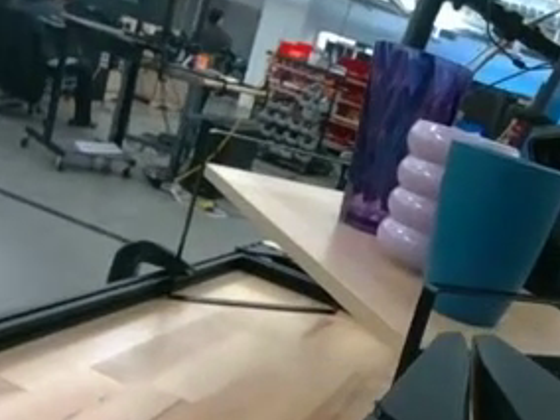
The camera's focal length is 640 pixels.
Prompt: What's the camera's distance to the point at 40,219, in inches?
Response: Roughly 117.8 inches.

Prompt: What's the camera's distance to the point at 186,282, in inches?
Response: Roughly 28.7 inches.

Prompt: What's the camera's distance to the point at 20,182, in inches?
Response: Roughly 135.7 inches.

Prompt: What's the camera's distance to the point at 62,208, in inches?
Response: Roughly 125.7 inches.

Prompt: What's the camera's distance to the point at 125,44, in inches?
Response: Roughly 178.4 inches.

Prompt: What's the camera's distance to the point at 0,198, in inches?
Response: Roughly 124.4 inches.

